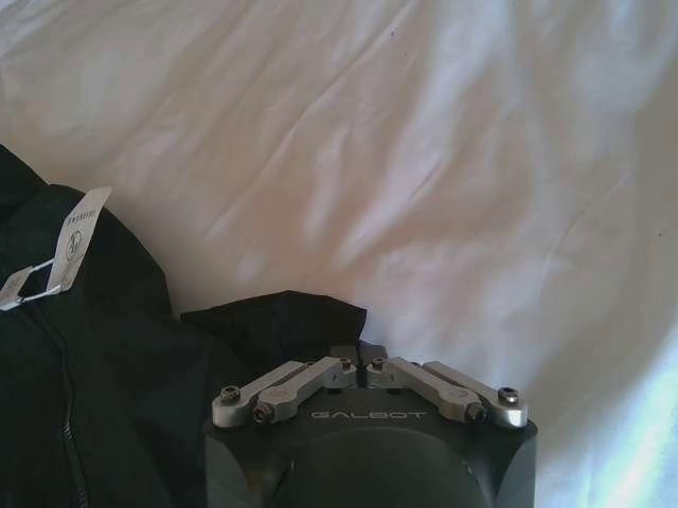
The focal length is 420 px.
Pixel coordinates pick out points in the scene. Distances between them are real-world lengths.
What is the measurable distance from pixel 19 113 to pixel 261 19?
16.73 inches

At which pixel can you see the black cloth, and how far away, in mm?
[275, 318], 250 mm

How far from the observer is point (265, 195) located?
315 mm

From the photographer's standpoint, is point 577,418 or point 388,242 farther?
point 388,242

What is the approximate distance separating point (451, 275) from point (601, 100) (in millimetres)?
132

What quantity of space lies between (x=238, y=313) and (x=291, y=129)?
6.14 inches

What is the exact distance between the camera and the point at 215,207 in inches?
13.15

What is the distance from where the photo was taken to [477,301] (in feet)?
0.724

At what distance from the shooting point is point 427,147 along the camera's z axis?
27.1cm

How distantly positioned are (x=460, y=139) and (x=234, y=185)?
0.577ft

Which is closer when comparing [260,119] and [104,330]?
[104,330]

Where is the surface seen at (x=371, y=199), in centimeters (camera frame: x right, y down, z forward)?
(2.5, -3.8, 27.3)

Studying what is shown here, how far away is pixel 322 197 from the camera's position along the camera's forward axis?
291mm

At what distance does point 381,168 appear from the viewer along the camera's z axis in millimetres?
279

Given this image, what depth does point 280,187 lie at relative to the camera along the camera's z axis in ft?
1.020

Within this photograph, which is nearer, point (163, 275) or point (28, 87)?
point (163, 275)

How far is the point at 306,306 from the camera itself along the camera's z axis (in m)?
0.250

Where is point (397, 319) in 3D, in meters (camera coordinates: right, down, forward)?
(0.036, 0.035, 0.237)
